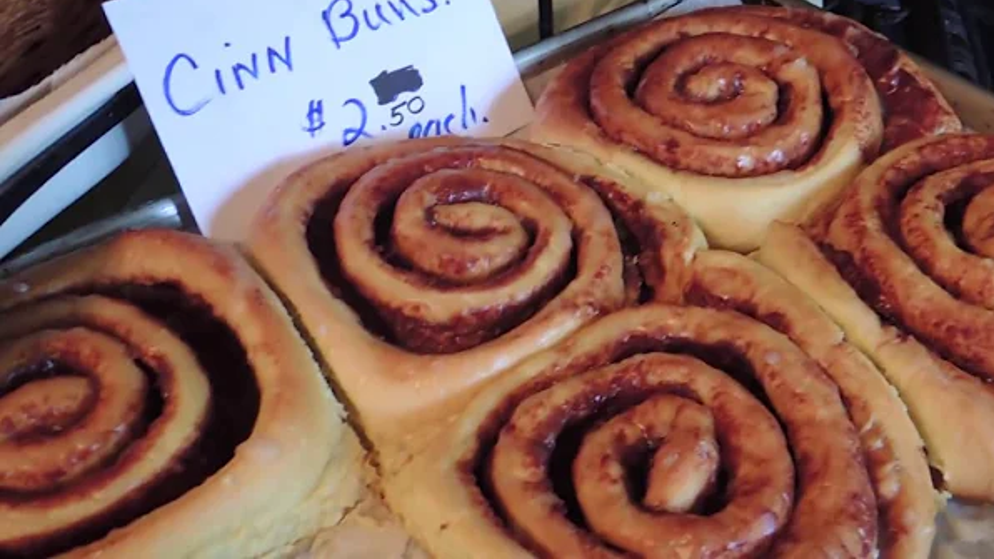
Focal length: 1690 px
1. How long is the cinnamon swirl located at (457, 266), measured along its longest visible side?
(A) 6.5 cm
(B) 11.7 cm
(B) 11.7 cm
